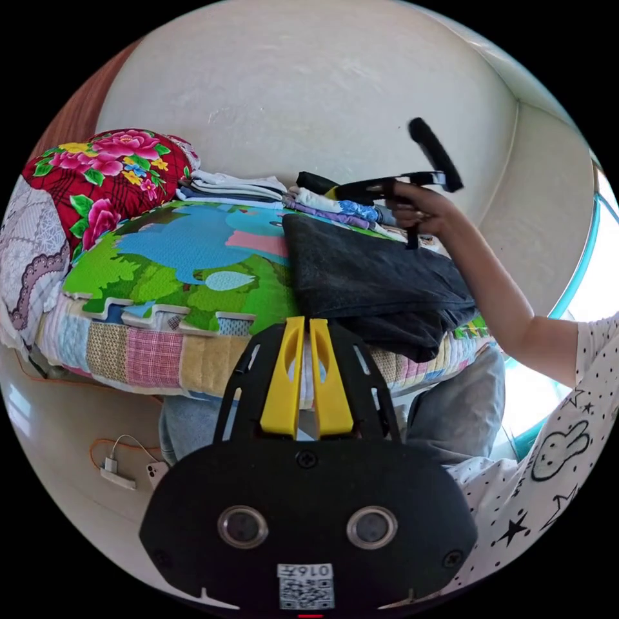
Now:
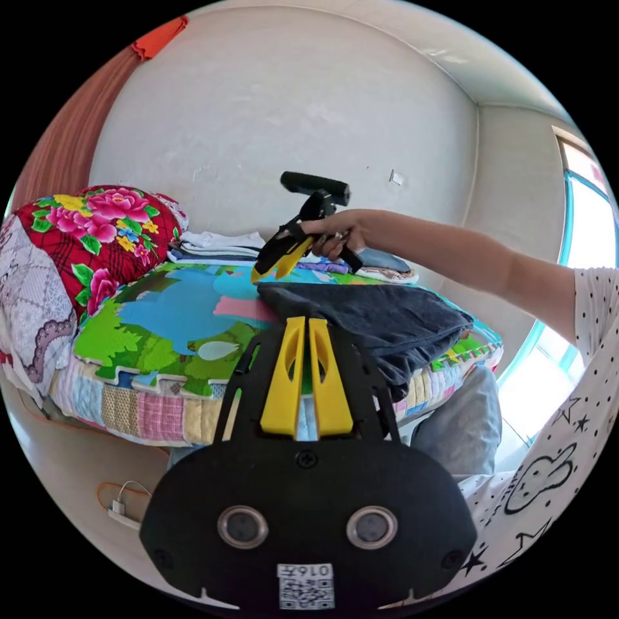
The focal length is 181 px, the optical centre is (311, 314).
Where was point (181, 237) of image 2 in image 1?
[192, 174]
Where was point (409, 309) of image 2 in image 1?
[436, 272]
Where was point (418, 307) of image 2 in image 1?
[445, 272]
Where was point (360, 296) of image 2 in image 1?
[388, 248]
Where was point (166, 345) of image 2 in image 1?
[168, 273]
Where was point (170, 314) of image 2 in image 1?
[176, 244]
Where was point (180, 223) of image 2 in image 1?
[192, 163]
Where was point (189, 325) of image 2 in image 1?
[197, 254]
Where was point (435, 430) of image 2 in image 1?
[441, 403]
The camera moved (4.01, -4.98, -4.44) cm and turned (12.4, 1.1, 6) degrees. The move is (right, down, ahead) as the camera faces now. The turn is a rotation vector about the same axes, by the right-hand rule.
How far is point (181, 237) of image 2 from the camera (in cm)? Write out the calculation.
Match in image 1: (192, 174)
Lens distortion: too large to triangulate
Depth by eye ≈ 64.4 cm
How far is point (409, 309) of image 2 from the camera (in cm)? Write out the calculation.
Match in image 1: (436, 272)
Lens distortion: too large to triangulate
Depth by eye ≈ 56.7 cm
